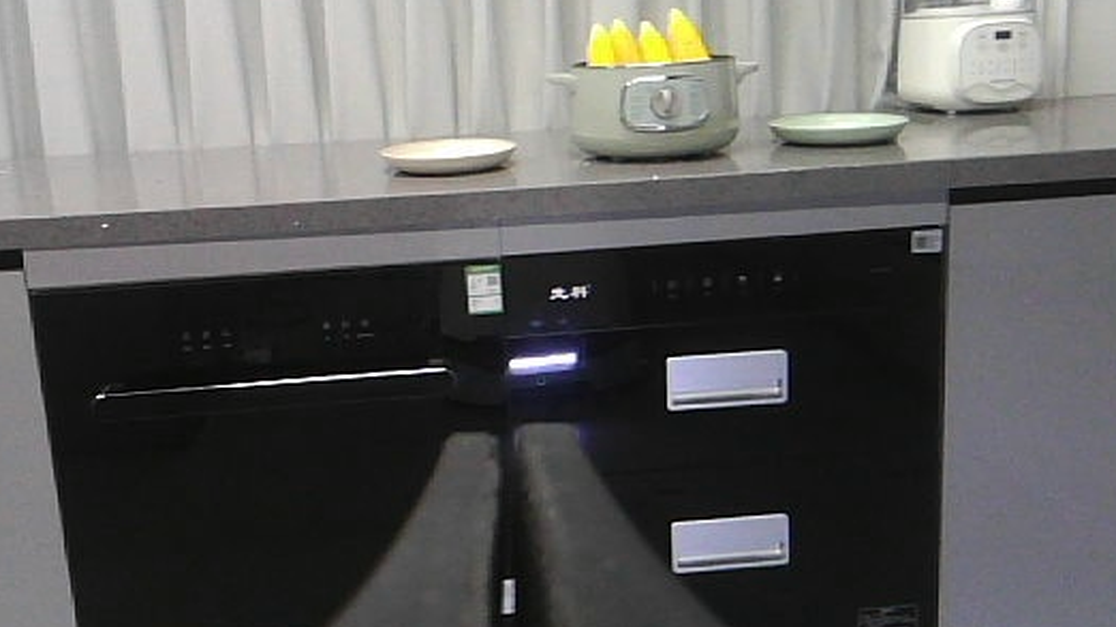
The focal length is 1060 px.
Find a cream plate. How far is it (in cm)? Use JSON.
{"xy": [435, 157], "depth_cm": 156.4}
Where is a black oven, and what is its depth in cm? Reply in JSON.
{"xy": [251, 429], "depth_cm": 135.1}
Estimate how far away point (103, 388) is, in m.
1.330
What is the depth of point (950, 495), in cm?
146.0
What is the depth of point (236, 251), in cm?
131.0
